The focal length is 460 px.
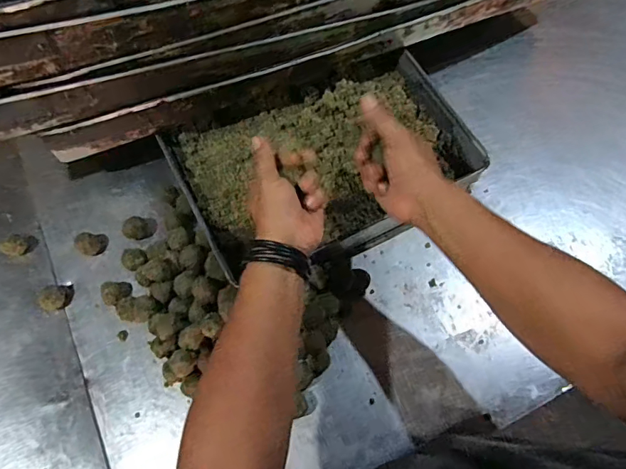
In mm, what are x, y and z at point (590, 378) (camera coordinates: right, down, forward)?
(214, 111, 356)

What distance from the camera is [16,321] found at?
591mm

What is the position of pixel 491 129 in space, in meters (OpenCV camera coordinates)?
(0.262, -0.154, 0.677)

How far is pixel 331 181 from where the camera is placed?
0.617 meters

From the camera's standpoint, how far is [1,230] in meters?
0.644

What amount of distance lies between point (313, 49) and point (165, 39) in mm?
195

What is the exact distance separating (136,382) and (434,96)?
538 millimetres

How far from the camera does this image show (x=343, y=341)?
0.560 metres

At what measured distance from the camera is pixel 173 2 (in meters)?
0.462

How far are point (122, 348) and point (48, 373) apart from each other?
0.091 m

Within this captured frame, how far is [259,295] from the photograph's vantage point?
1.249ft

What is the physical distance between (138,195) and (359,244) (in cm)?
32.5

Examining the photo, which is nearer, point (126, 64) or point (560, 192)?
point (126, 64)

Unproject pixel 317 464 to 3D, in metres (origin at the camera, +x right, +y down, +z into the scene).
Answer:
(0.005, 0.255, 0.513)

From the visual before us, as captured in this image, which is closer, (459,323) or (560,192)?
(459,323)

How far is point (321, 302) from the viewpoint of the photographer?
1.838 feet

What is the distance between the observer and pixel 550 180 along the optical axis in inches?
25.26

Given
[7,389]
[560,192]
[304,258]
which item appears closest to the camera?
[304,258]

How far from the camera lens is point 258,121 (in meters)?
0.669

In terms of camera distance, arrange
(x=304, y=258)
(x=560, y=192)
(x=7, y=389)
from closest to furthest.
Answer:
1. (x=304, y=258)
2. (x=7, y=389)
3. (x=560, y=192)

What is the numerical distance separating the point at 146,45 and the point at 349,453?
0.498 meters

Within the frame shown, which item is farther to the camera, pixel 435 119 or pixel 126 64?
pixel 435 119

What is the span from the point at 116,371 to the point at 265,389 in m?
0.299
